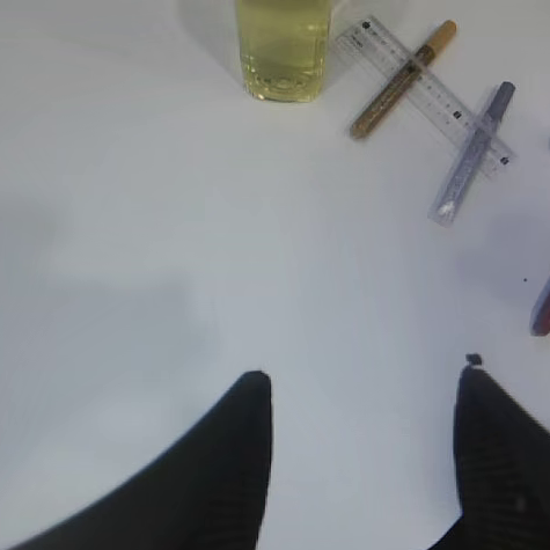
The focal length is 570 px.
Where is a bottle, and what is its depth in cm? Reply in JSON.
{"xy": [281, 31], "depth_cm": 35.6}
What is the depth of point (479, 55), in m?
0.464
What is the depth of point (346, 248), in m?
0.407
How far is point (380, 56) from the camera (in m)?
0.450
